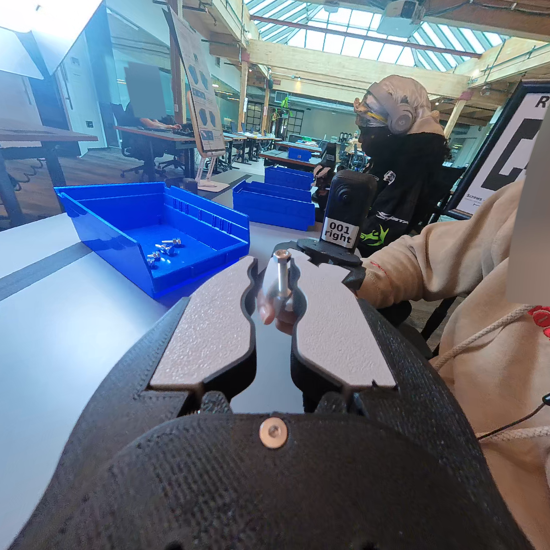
Which object, pixel x=83, y=144 or the open blue bin located at x=98, y=226, has more distance to the camera?

pixel x=83, y=144

Which object, the grey table located at x=59, y=312 or pixel x=92, y=106, has more distance to the camera?

pixel x=92, y=106

Which object, pixel x=119, y=262 or pixel x=71, y=226, has more distance to the camera?

pixel x=71, y=226

Which object, pixel x=394, y=273 or pixel x=487, y=278, has more distance to the camera?

pixel x=394, y=273

What's the depth to pixel x=340, y=270?

213 mm

how far apart the open blue bin located at x=98, y=226 and the grey table located at x=59, y=312

134 mm

How far do you reckon pixel x=340, y=270 is from pixel x=83, y=144?

6575 mm

